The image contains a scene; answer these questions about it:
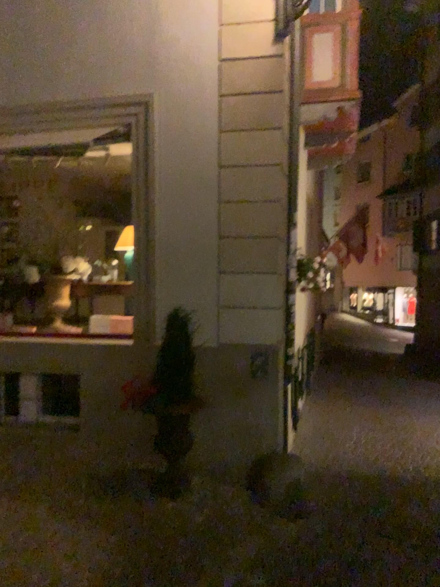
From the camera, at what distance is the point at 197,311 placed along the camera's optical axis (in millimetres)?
4477

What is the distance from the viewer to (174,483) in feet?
13.3

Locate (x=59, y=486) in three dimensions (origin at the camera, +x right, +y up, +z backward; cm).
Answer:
(-126, -157, -387)

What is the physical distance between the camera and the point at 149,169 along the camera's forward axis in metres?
4.55

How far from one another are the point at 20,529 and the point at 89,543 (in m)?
0.48

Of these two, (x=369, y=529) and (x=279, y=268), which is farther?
(x=279, y=268)

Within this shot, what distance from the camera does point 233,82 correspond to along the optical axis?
437 cm

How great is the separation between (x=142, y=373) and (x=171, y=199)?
5.40 ft

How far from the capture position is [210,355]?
4426 millimetres

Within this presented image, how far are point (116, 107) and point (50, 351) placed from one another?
2.40m

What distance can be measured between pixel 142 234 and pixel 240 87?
1.58 meters

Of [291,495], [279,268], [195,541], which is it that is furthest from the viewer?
[279,268]

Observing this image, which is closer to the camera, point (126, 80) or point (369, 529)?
point (369, 529)

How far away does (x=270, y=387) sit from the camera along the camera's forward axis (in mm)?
4324

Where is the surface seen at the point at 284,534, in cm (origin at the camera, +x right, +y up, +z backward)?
(49, -185, -367)

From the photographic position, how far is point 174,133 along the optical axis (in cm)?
450

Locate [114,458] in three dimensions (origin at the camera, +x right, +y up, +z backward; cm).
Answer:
(-94, -155, -443)

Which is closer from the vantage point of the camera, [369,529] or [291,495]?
[369,529]

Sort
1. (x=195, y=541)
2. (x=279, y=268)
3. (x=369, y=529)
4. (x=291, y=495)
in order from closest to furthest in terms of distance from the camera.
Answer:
(x=195, y=541)
(x=369, y=529)
(x=291, y=495)
(x=279, y=268)

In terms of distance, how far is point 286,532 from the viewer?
3.70 metres

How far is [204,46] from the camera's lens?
443 centimetres

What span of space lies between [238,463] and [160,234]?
7.20 feet

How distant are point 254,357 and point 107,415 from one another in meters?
1.51
